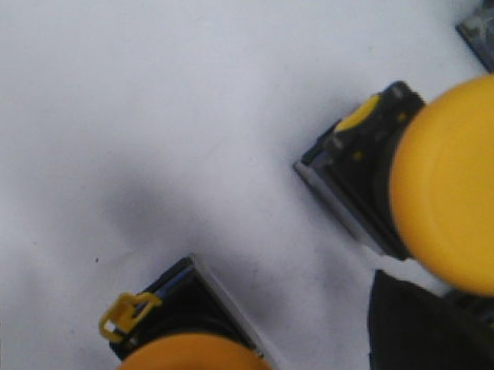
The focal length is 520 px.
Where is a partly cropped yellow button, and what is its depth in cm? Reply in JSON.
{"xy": [453, 180], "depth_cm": 8.9}
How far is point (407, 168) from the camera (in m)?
0.091
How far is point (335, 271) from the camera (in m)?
0.167
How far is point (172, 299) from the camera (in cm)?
13.4
